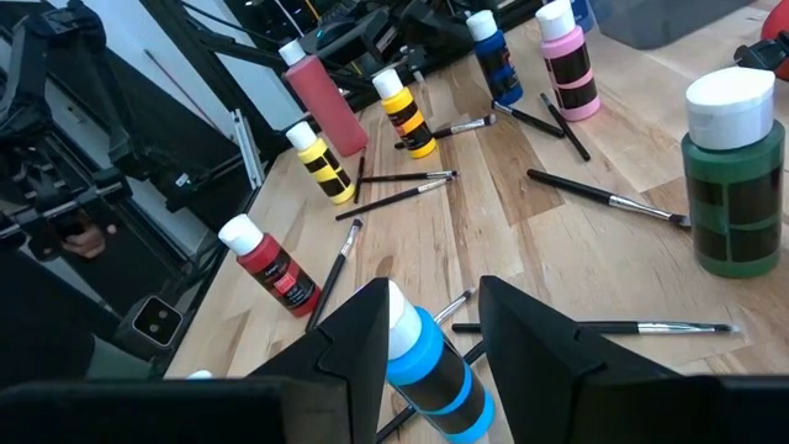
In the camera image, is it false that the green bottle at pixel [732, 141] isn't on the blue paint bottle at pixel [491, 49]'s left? No.
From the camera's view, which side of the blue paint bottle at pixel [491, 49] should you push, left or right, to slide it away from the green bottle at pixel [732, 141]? Right.
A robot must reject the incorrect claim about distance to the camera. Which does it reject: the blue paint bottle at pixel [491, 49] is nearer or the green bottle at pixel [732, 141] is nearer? The blue paint bottle is nearer.
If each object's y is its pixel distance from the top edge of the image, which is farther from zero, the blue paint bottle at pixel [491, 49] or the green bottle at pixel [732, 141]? The green bottle.
